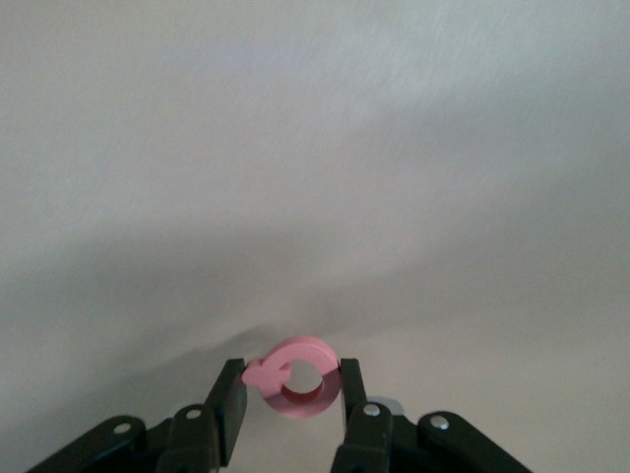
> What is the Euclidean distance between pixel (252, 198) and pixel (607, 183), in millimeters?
196 millimeters
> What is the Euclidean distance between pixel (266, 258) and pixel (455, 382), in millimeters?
135 millimeters
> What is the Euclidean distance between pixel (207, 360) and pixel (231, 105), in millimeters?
137 millimeters
